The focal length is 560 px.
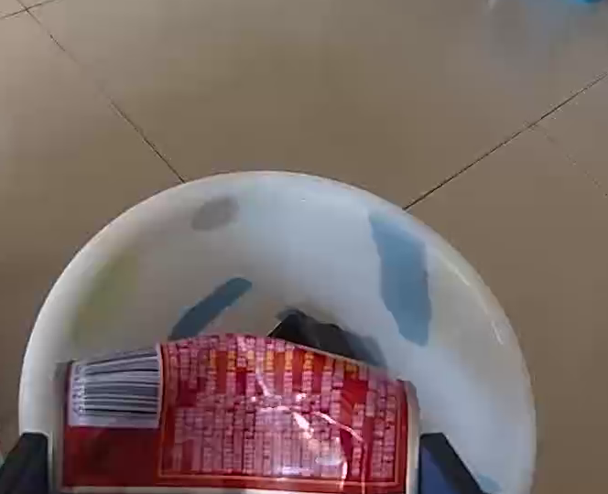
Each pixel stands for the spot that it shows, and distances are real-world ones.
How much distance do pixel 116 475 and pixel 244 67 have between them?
2.417 feet

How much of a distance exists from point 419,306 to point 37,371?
6.51 inches

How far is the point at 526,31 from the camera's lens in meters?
1.151

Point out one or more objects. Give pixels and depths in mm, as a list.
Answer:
- open white bin [485, 354]: 223 mm
- crushed red can [238, 468]: 106 mm

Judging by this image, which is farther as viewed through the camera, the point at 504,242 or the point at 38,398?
the point at 504,242

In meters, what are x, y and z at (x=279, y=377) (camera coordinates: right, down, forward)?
(-0.005, 0.027, 0.117)

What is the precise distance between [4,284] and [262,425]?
0.470 meters

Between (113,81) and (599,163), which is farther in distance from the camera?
(599,163)

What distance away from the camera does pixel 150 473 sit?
4.07 inches

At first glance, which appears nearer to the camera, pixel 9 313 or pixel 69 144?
pixel 9 313

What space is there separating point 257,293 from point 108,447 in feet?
0.616

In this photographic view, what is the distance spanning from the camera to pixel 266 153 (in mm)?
681

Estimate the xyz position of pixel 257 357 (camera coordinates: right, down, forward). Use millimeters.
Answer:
(-10, 23, 119)

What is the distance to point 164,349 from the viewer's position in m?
0.117

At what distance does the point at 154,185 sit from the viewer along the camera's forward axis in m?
0.608

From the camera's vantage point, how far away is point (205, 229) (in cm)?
23.0

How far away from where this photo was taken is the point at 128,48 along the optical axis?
732 millimetres

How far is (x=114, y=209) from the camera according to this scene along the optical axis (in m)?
0.575
